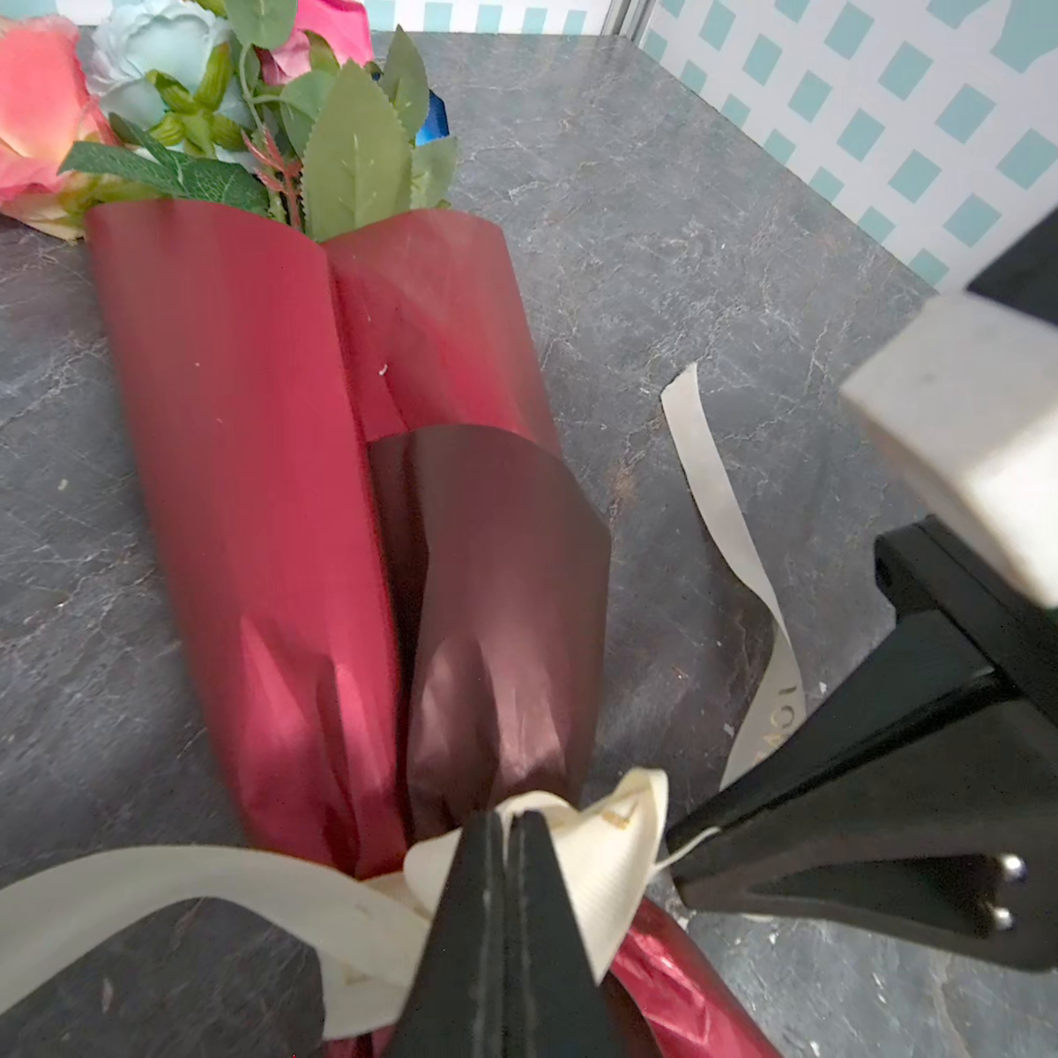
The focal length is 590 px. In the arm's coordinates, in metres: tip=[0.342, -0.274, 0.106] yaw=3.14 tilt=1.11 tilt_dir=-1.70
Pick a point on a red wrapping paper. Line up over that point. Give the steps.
Red wrapping paper: at (426, 563)
Where the gripper would land: (418, 907)
Gap right in the picture ≈ -0.011 m
Gap up in the picture ≈ 0.069 m
Picture right, in the arm's axes = (cos(yaw), sin(yaw)) = (cos(3.14), sin(3.14)) = (-1.000, 0.002)
Picture up, in the arm's axes = (-sin(yaw), cos(yaw)) = (-0.002, -1.000)
Move = gap right × picture right + gap up × picture up = -0.011 × (-1.000, 0.002) + 0.069 × (-0.002, -1.000) = (0.011, -0.069) m
Goal = tip + move = (0.342, -0.274) + (0.011, -0.069) = (0.353, -0.343) m
Length of the move = √(0.011² + (-0.069)²) = 0.070 m
Lined up before the move (within 0.02 m)? 0.070 ≥ 0.02, so no
